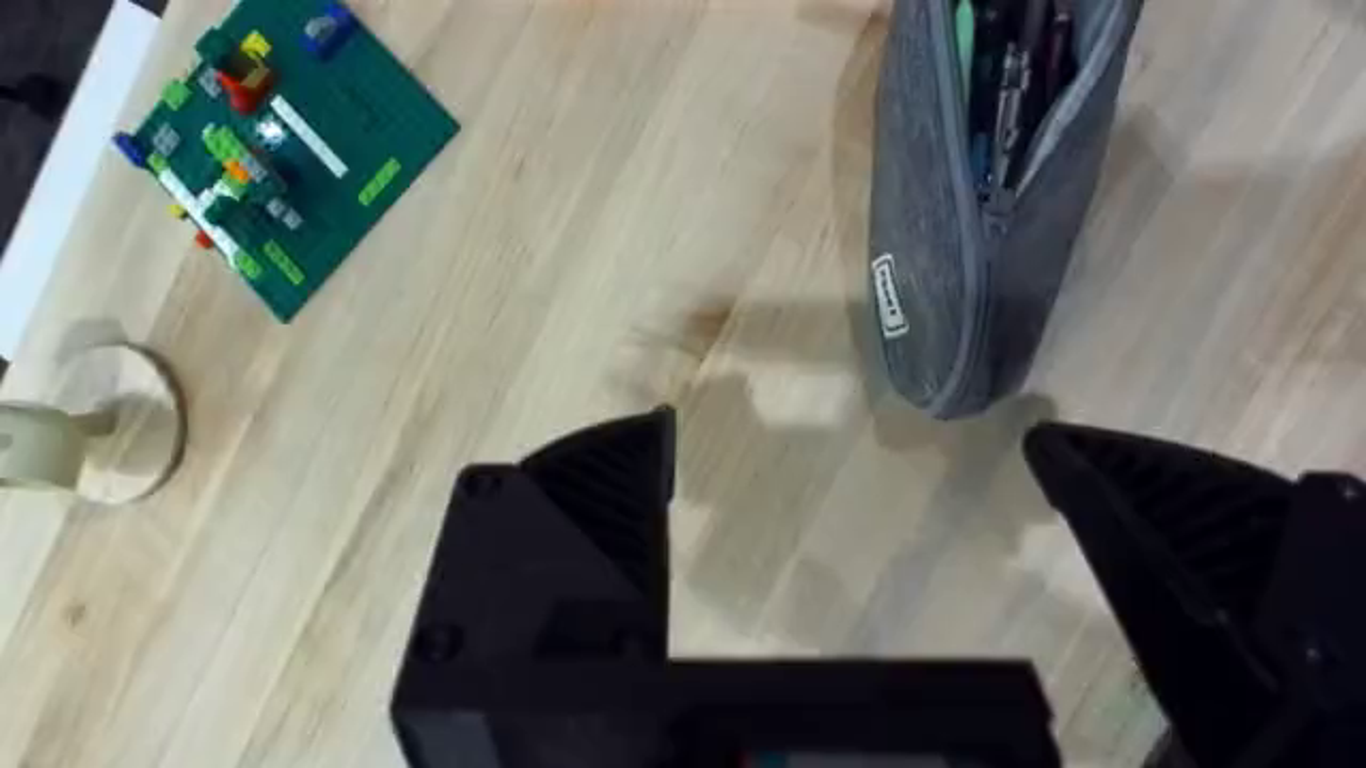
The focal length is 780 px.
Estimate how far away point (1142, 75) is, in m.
0.38
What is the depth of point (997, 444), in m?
0.39
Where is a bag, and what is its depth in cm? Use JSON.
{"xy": [972, 235], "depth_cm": 30.6}
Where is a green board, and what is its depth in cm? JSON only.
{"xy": [280, 148], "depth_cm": 46.6}
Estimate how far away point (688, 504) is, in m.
0.43
